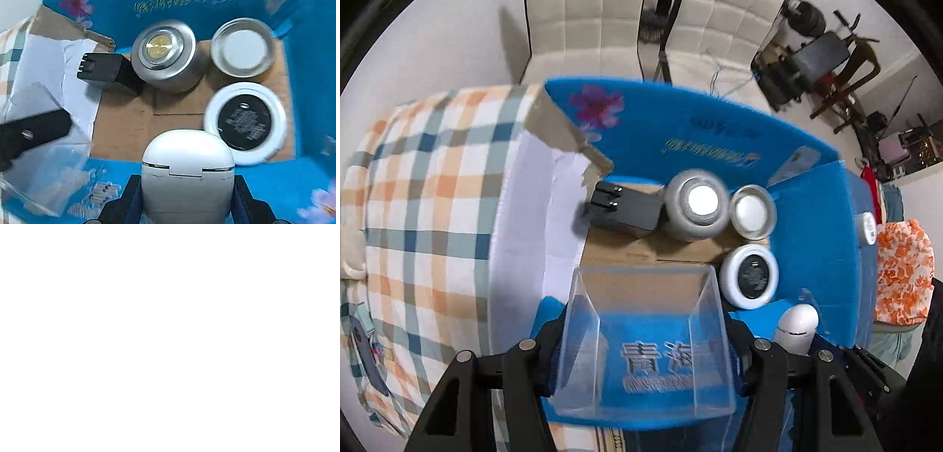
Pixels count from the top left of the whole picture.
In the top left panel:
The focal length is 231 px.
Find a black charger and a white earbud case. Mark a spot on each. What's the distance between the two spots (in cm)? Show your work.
Black charger: pixel (103, 68), depth: about 22.2 cm
White earbud case: pixel (187, 178), depth: about 9.9 cm
Gap across the image: about 11.7 cm
Depth gap = 22.2 - 9.9 = 12.3 cm
Straight-line distance = sqrt(gap across the image^2 + depth gap^2) = sqrt(11.7^2 + 12.3^2) = 17.0 cm
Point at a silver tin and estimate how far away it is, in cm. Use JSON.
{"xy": [165, 54], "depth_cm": 20.5}
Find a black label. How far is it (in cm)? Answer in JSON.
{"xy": [244, 119], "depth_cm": 19.2}
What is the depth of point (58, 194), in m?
0.20
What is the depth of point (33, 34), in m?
0.21
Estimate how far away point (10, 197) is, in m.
0.19
